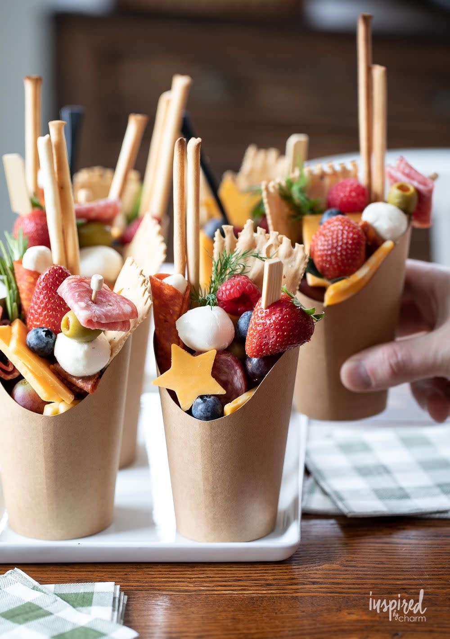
Measure the width of the brown paper cone at [348, 341] from the image. Answer: about 86 mm
What's the range from the camera to the cured meat at [99, 309]? Answer: about 590 mm
How much is the width of the strawberry at [279, 326]? Answer: about 30 mm
will need to grip the kraft paper fry cup at [232, 461], how wide is it Answer: about 71 mm
How long is the brown paper cone at [348, 341]? Answer: about 140 mm
Depth estimate for the strawberry at [279, 326], please. Answer: about 593 mm
